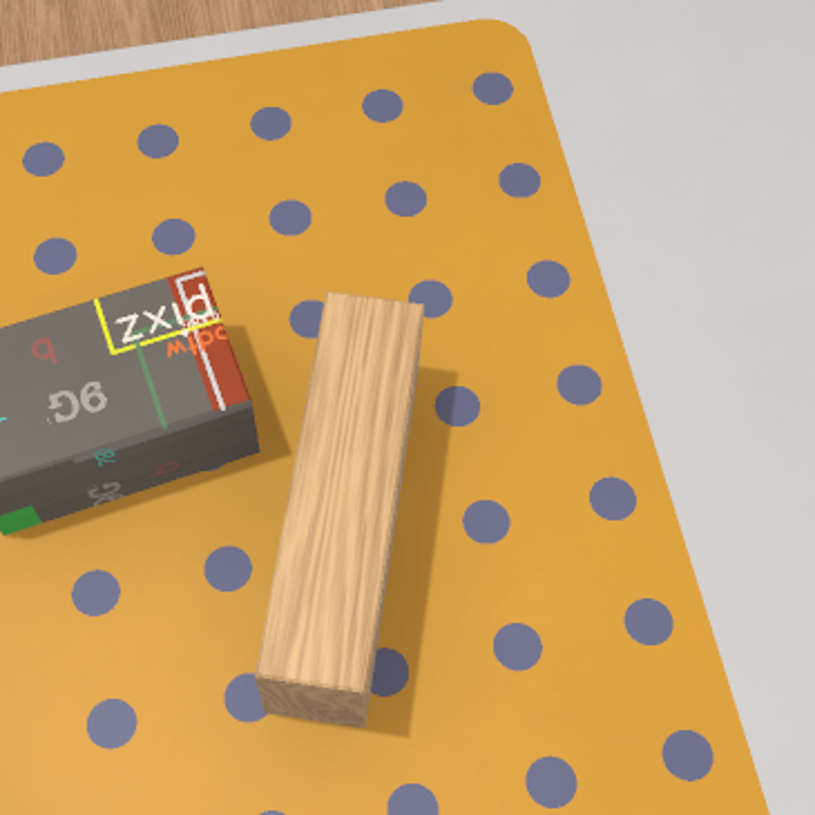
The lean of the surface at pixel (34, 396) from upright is 90 deg.
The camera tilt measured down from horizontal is 64 deg.
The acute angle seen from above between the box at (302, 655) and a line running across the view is 82 deg.
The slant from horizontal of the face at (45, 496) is 90 deg.
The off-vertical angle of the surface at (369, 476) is 90 deg.
